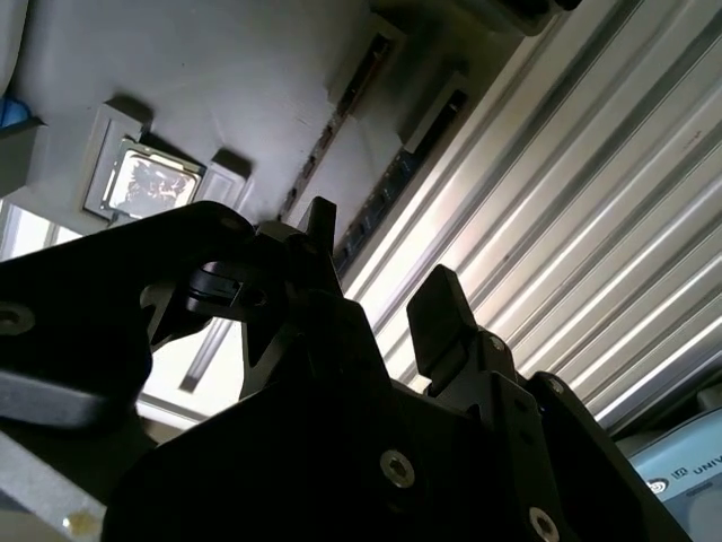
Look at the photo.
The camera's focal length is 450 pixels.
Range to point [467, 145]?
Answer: Maybe 21.0 centimeters.
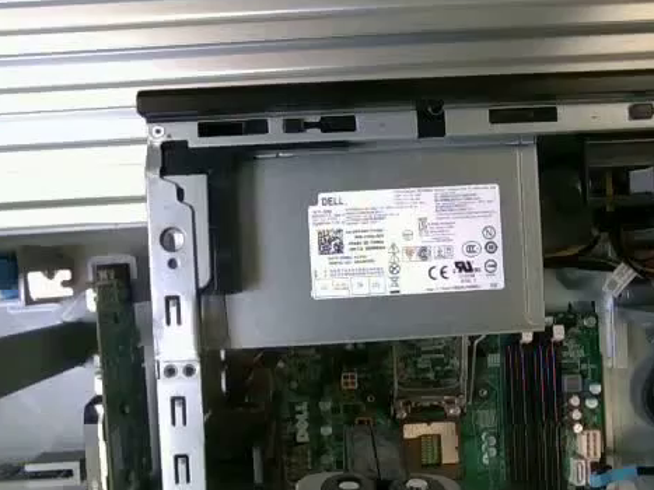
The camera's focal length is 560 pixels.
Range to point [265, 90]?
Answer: Maybe 21.5 centimeters.
